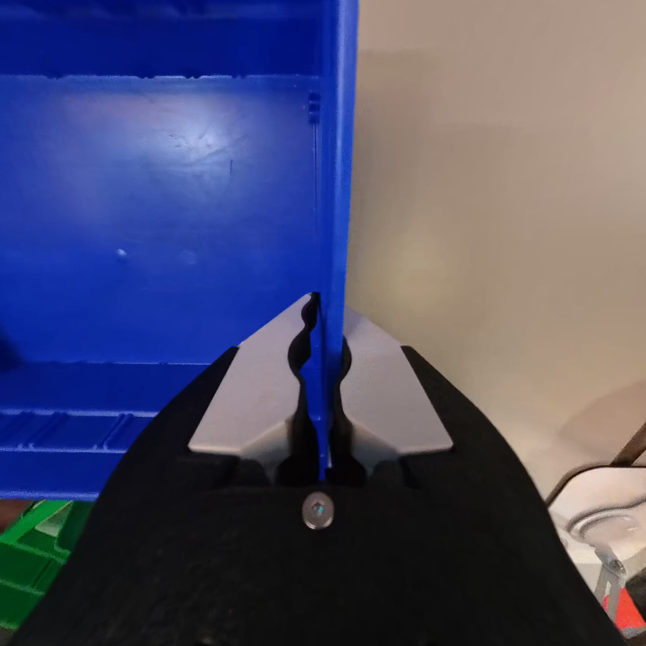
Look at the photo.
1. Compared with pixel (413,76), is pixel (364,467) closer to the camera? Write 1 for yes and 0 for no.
1
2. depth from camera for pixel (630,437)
Looks like 0.270 m.
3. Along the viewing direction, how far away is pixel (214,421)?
Close to 0.070 m.
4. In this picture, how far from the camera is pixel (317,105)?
Around 0.138 m.
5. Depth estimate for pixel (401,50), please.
About 0.134 m.
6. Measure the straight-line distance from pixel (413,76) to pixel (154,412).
About 0.248 m apart.
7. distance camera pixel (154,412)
Depth: 0.182 m.
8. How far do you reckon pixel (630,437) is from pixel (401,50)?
Somewhere around 0.390 m.
